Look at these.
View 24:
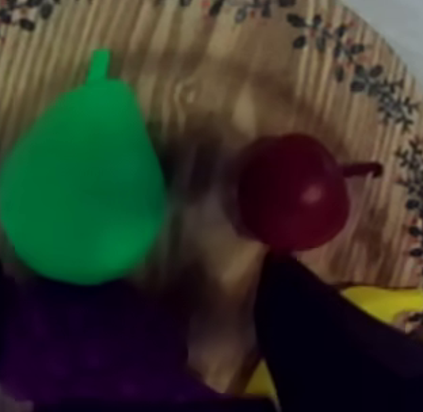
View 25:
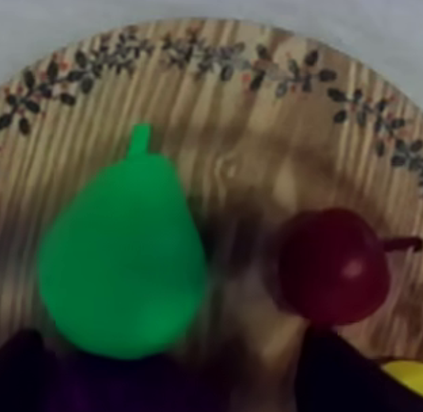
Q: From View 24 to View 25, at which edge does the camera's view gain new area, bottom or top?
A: top
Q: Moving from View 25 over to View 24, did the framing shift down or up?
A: down
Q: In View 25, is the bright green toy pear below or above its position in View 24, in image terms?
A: below
